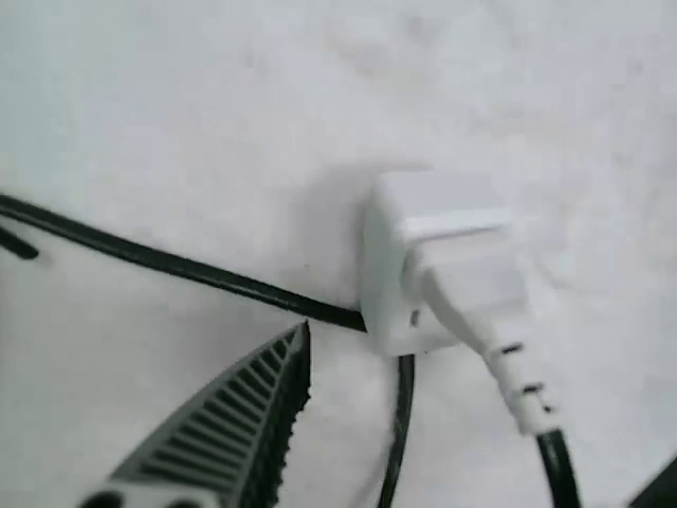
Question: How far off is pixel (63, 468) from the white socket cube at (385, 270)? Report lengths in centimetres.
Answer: 14.0 centimetres

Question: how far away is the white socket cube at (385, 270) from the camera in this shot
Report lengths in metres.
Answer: 0.125 metres

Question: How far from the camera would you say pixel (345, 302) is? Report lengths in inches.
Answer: 6.1 inches

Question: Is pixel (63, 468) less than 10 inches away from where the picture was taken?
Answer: yes

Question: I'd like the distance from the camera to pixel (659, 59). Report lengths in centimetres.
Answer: 12.6 centimetres

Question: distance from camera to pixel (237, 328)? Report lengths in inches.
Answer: 6.0 inches

